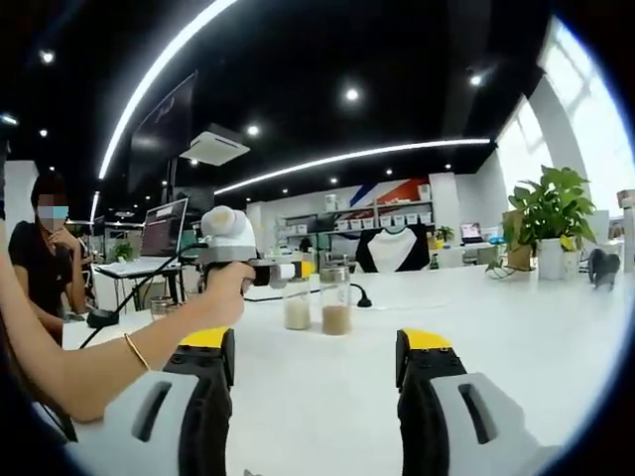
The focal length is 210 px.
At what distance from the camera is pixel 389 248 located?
1172 mm

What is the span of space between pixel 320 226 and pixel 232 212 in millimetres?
3935

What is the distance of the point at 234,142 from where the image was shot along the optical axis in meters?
2.791

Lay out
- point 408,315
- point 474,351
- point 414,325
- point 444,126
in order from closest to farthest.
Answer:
point 474,351 < point 414,325 < point 408,315 < point 444,126

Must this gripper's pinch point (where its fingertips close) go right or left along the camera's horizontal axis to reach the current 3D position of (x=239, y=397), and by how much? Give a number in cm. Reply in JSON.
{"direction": "left", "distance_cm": 9.4}

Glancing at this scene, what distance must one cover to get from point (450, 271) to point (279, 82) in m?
2.666

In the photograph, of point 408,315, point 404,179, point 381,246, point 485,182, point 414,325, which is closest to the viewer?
point 414,325

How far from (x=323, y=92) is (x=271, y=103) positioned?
747 mm

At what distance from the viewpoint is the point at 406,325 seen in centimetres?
34.6

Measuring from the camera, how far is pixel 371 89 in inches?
88.67

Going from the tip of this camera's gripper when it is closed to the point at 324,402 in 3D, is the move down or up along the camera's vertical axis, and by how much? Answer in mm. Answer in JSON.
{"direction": "down", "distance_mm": 115}

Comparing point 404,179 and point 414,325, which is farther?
point 404,179

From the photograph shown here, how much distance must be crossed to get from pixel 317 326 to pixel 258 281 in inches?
7.17

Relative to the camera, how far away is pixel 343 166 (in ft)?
15.963

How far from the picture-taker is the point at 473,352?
0.630 feet

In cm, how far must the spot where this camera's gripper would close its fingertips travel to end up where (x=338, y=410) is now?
11.7

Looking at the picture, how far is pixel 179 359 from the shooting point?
6.6 centimetres

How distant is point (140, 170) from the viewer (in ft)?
2.170

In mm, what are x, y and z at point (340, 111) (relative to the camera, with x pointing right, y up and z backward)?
(404, 1935, -2770)

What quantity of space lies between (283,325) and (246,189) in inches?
224.06

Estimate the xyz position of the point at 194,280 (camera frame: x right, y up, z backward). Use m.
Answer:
(-1.315, -0.467, -2.006)

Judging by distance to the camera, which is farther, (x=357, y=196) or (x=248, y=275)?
(x=357, y=196)

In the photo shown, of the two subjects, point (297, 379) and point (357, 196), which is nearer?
point (297, 379)

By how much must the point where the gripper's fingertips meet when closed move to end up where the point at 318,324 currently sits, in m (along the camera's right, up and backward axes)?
(-0.002, -0.125, -0.280)

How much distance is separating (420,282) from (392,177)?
16.604ft

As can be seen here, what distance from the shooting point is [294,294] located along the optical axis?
0.380 metres

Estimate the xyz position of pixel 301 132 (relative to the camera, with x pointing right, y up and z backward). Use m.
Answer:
(-0.231, 1.839, -3.317)
